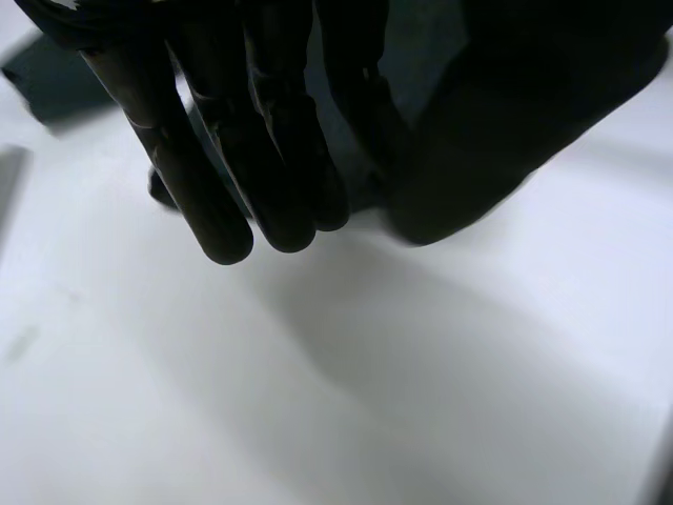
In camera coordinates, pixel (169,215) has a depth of 0.278 m.
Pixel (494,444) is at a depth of 0.178 m.
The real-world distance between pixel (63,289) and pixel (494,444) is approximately 0.276 m.
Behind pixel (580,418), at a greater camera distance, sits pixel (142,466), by 0.040 m.
